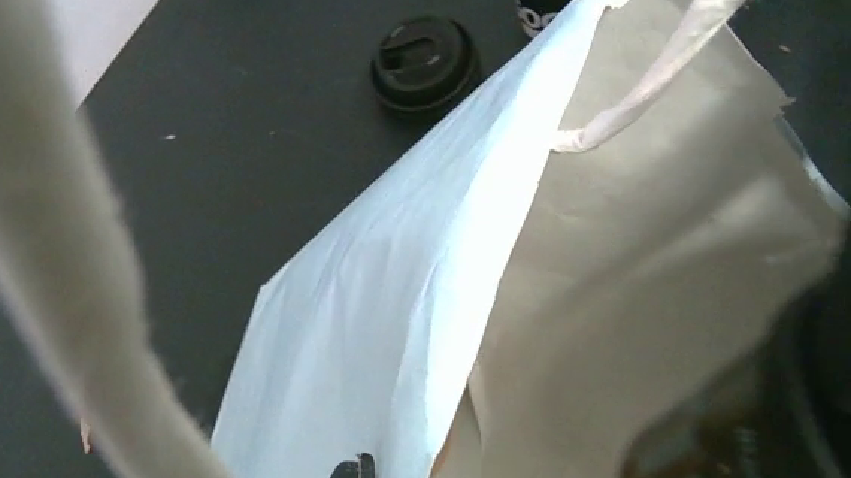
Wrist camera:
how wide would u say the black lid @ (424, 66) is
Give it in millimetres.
approximately 85 millimetres

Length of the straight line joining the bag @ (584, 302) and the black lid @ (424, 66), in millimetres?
approximately 247 millimetres

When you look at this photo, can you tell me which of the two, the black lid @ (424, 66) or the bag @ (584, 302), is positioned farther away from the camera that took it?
the black lid

